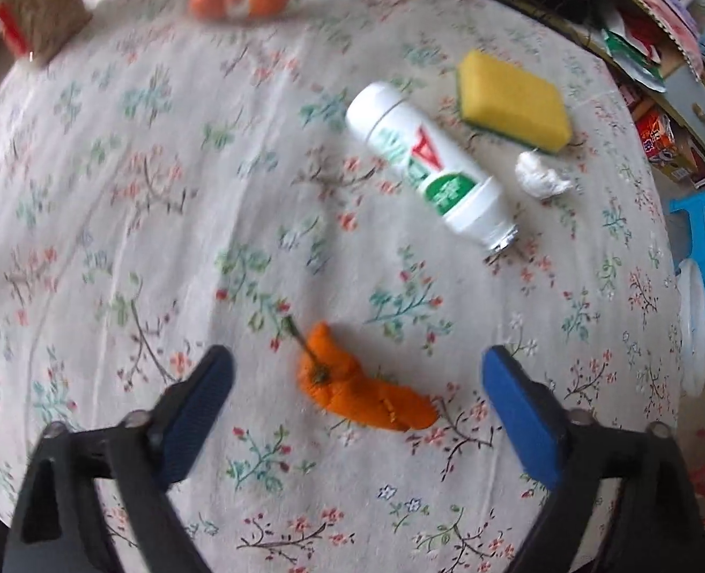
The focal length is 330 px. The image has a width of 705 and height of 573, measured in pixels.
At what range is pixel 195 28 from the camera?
0.581ft

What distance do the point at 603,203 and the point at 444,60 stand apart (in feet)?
0.601

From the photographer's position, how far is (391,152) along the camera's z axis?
0.163 meters

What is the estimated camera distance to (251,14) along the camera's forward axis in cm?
17.4

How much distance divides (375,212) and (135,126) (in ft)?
0.537

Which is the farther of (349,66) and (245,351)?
(349,66)

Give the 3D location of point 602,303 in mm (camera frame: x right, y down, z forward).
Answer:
(189, 17, 197)

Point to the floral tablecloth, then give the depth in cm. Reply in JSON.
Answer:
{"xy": [117, 181], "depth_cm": 15.1}

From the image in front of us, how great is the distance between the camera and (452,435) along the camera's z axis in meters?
0.163

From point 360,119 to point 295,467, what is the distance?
7.25 inches

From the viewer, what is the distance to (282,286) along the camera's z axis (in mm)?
158

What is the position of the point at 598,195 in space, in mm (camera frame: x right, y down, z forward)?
(212, -74, 218)

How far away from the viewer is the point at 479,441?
0.164 m

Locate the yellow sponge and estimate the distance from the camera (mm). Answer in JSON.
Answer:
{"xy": [514, 103], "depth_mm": 180}

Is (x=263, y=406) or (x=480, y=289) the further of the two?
(x=480, y=289)

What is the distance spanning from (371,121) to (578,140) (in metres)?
0.211

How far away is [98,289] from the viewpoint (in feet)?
0.459

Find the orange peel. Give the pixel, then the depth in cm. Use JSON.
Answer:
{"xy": [364, 390], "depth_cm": 14.3}

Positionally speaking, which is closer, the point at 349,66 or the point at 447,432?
the point at 447,432

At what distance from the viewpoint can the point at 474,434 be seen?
16.5cm
